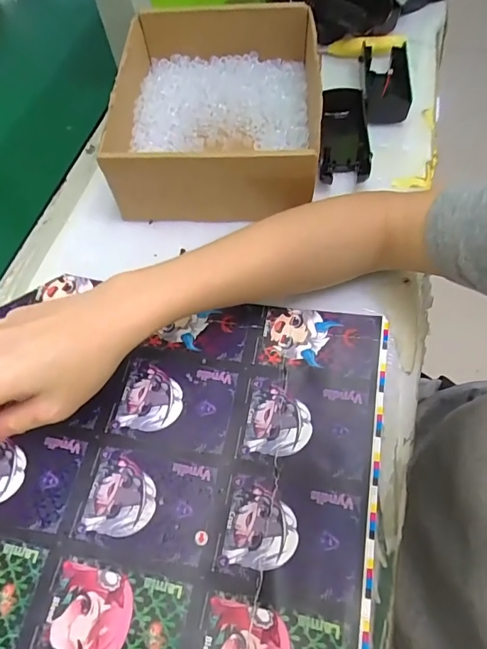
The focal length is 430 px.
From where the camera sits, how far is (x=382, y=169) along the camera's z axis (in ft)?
1.298

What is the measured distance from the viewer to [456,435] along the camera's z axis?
0.987 ft

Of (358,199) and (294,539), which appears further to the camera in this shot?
(358,199)

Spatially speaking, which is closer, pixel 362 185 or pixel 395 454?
pixel 395 454

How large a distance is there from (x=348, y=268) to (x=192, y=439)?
163mm

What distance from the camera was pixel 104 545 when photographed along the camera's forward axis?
0.869 feet

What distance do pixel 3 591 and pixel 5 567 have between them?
0.48 inches

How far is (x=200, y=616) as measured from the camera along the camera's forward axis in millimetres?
244

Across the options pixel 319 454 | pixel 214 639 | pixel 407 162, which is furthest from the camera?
pixel 407 162

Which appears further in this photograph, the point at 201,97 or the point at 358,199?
the point at 201,97

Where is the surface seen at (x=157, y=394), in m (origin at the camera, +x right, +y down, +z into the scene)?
(-0.061, 0.050, 0.307)

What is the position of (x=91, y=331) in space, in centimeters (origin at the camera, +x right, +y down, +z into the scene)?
(-8.7, 0.4, 24.5)

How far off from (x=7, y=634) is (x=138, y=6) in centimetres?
52.5

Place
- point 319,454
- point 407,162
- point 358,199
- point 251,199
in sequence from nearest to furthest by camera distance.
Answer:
point 319,454
point 358,199
point 251,199
point 407,162

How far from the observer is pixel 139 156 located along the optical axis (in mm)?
318

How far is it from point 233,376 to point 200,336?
42 mm

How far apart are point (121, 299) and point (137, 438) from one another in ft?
0.330

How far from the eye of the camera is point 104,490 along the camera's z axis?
0.918 feet

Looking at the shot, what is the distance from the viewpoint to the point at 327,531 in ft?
0.849

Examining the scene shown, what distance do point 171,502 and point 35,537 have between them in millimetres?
86

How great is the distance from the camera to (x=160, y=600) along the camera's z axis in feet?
0.816

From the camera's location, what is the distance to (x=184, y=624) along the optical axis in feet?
0.796

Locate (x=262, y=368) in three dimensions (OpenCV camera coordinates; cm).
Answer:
(1.3, 3.1, 30.8)
